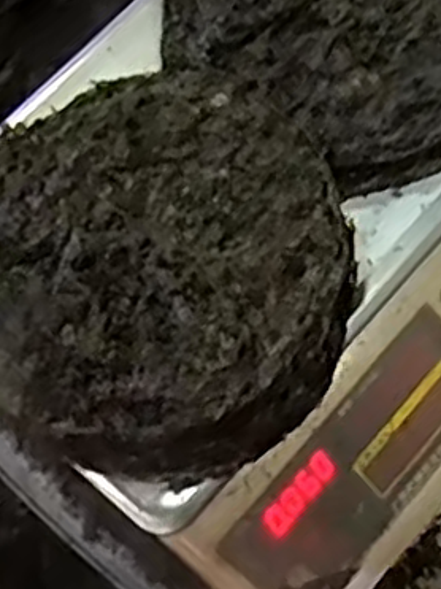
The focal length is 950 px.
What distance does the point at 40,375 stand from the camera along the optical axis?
465 mm

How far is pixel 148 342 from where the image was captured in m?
0.462

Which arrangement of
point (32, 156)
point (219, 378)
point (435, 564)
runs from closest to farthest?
1. point (219, 378)
2. point (32, 156)
3. point (435, 564)

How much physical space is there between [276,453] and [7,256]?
174 mm

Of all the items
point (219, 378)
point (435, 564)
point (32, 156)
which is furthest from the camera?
point (435, 564)

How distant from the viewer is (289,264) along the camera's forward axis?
18.64 inches

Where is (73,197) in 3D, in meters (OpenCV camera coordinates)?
(-0.073, -0.049, 0.489)

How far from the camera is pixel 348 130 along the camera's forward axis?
1.673 ft

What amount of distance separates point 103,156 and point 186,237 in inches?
2.55

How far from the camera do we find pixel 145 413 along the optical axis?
1.488 ft

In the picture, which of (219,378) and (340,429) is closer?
(219,378)

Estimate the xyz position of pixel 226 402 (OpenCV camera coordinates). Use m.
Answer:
(0.003, 0.051, 0.447)

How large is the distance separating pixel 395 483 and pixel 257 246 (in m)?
0.171

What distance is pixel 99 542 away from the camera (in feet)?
1.951

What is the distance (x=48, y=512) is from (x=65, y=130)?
0.244m

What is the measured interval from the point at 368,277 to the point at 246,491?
131mm

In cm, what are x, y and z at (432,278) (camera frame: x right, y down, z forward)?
(12.0, -0.9, 53.3)

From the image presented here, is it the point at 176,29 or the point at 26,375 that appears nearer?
the point at 26,375

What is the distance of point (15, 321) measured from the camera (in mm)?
479

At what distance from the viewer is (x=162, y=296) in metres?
0.468

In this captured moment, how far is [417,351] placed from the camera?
538 millimetres

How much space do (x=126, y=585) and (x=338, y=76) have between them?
1.093 feet

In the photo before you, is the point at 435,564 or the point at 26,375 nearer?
the point at 26,375
